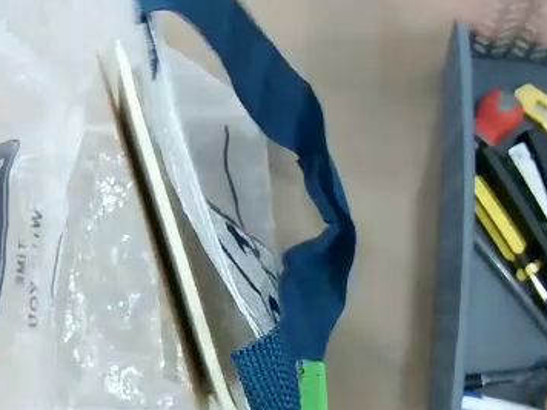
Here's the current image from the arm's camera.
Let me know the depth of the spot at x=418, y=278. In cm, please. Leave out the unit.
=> 39
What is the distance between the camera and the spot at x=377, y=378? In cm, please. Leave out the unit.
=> 38
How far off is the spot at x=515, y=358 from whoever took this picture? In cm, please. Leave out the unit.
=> 36
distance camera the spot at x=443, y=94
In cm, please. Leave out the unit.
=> 41
